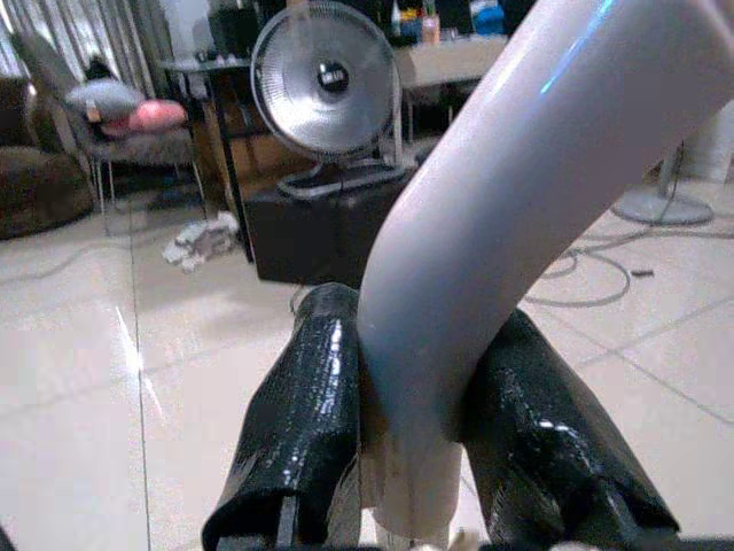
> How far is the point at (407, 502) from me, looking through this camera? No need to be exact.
about 85 mm
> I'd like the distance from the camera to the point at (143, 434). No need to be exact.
about 975 mm
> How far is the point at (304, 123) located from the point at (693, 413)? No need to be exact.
about 1124 mm
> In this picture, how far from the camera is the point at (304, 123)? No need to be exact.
about 1287 mm
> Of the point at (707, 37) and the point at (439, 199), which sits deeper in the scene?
the point at (707, 37)
